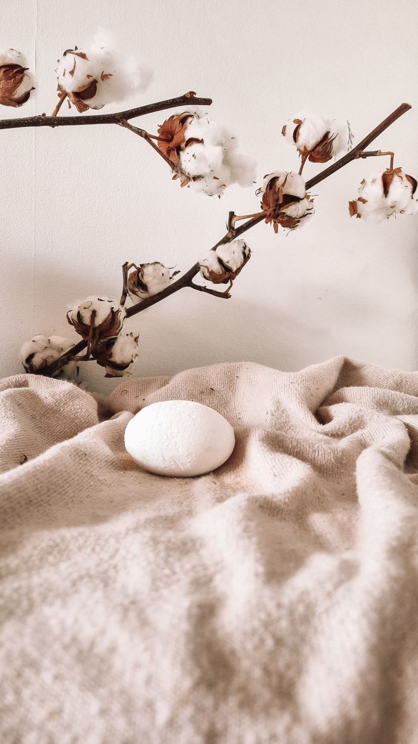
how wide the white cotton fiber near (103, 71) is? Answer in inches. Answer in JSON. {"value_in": 2.4}
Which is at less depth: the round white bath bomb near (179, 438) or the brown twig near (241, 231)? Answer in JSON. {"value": "round white bath bomb"}
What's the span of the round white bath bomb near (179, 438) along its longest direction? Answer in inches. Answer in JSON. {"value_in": 2.7}
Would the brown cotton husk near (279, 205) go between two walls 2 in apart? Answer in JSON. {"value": true}
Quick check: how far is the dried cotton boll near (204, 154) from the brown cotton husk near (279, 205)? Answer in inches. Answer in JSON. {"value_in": 3.0}
